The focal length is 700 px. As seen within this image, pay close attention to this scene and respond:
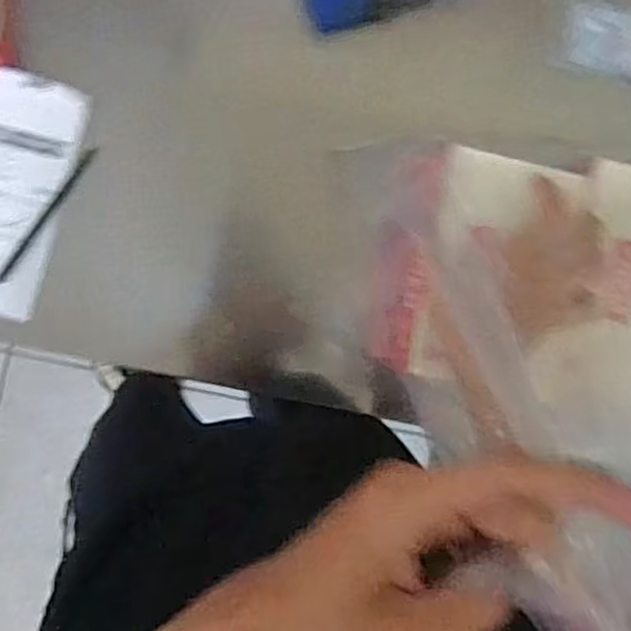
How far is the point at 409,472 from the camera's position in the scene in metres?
0.274

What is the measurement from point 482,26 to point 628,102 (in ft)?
0.453

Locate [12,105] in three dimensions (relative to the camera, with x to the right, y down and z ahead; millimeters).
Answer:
(-250, -174, 531)

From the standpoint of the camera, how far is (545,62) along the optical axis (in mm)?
606

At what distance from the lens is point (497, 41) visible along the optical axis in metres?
0.615

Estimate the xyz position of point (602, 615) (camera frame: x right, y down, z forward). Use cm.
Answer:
(9.5, 9.6, 27.1)

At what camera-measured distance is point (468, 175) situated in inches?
21.43

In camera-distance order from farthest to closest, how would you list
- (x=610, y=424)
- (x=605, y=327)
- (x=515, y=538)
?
(x=610, y=424)
(x=605, y=327)
(x=515, y=538)

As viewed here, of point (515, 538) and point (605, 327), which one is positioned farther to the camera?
point (605, 327)

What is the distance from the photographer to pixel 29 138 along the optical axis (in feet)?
1.776

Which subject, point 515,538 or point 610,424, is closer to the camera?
point 515,538

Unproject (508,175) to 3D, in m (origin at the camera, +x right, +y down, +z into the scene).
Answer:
(0.145, -0.112, 0.539)

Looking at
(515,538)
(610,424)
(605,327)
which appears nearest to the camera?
(515,538)

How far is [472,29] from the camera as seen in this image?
61.9cm

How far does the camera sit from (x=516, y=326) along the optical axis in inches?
21.41

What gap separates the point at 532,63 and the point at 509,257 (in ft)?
0.641

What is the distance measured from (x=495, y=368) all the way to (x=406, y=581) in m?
0.290

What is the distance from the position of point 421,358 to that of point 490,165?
0.513ft

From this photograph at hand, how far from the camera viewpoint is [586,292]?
555mm

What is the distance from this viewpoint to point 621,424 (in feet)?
2.268

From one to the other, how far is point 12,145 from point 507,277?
40.8 centimetres
